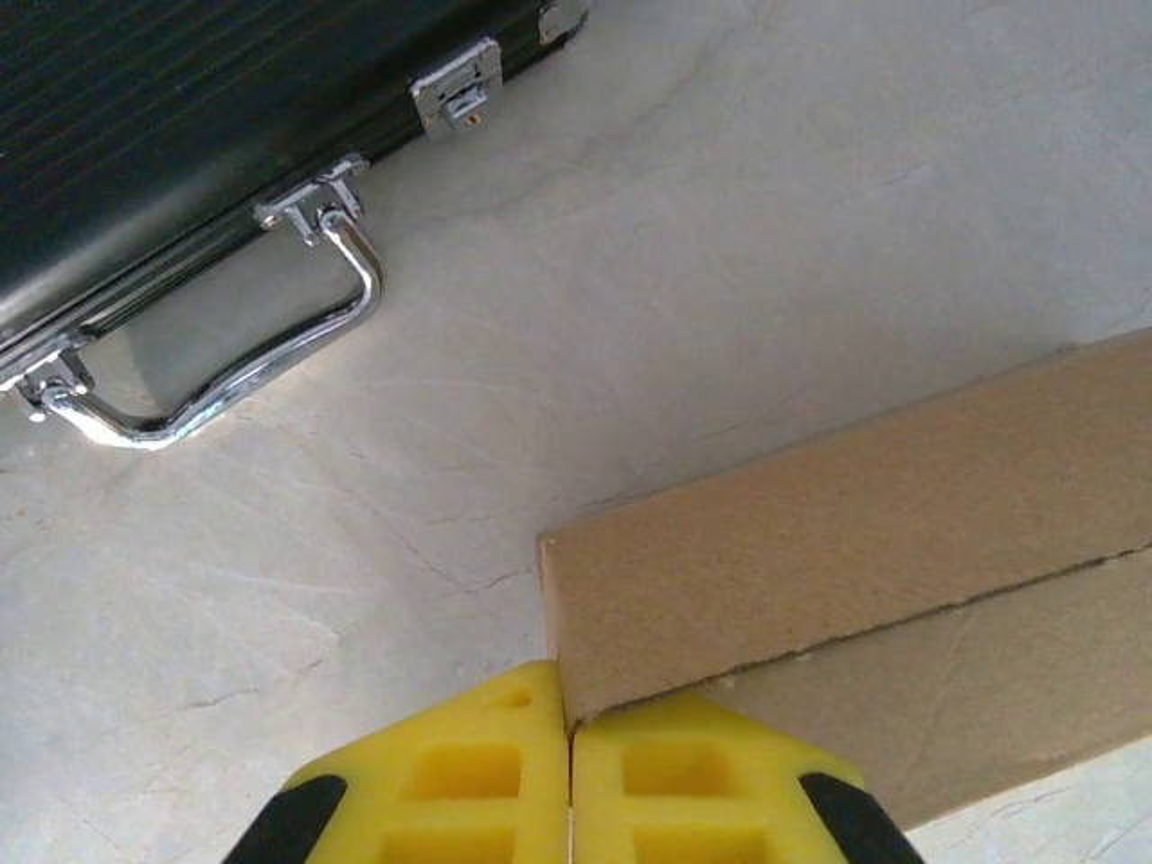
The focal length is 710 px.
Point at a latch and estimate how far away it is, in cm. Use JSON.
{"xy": [459, 87], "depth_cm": 19.2}
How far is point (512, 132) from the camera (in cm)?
23.3
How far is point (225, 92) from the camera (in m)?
0.166
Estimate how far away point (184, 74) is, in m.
0.164
